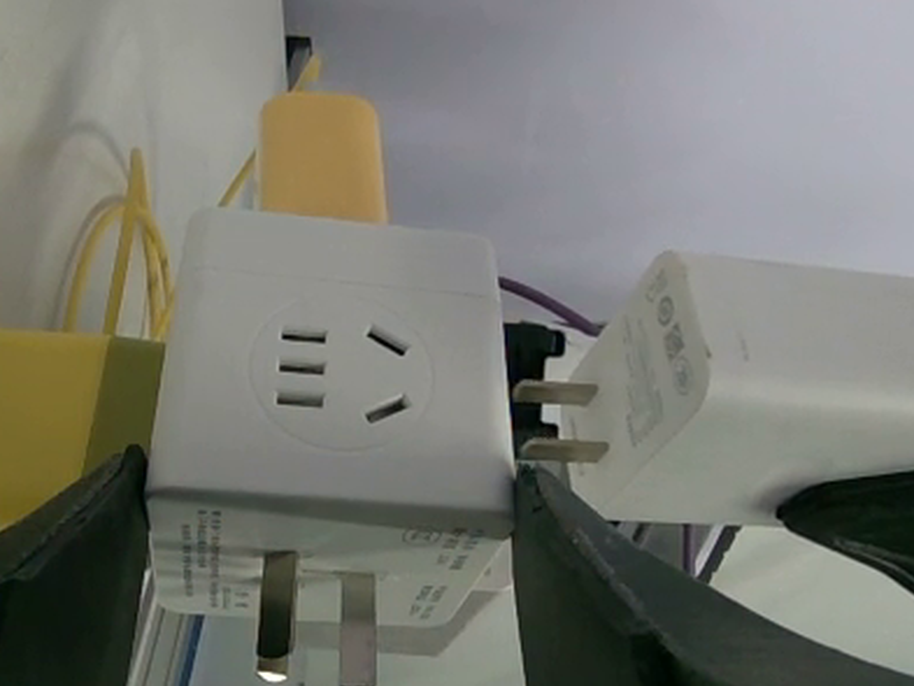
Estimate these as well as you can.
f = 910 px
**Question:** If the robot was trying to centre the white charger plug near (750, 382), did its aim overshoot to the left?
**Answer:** yes

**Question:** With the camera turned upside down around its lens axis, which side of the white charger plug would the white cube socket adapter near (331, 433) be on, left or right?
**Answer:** right

